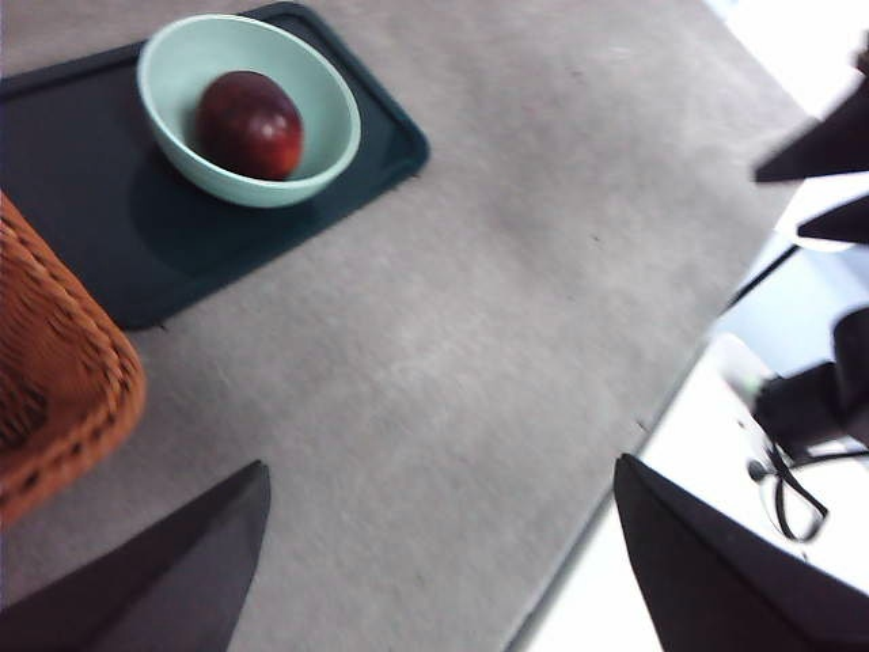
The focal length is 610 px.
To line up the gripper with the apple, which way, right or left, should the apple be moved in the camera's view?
Right.
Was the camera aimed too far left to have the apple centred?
No.
